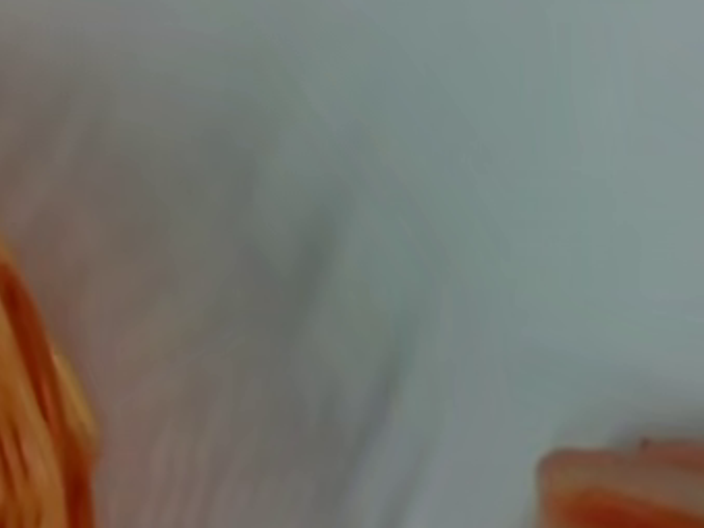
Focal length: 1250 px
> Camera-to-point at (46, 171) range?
25.1 cm
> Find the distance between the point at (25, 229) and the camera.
25.0 cm
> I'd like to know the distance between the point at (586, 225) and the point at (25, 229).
10.9 cm
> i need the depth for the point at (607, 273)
22.3 cm
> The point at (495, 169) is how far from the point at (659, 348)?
4.4 cm
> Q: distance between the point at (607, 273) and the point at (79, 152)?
10.5 cm
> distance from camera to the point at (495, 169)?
23.0 cm
